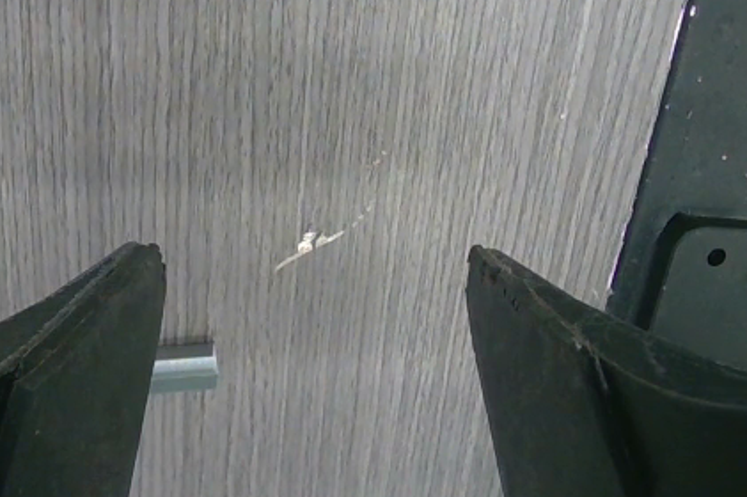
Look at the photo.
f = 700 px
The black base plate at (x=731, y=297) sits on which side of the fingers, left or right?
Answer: right
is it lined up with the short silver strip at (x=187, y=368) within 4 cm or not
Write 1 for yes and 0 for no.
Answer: 0
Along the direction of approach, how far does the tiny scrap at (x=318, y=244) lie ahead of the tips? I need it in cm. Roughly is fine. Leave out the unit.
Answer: 4
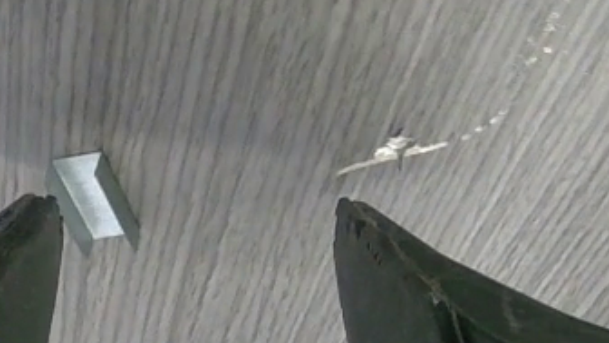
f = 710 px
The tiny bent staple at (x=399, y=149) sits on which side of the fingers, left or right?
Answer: right
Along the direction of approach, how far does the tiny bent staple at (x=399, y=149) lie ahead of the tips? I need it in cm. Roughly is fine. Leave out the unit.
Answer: 1
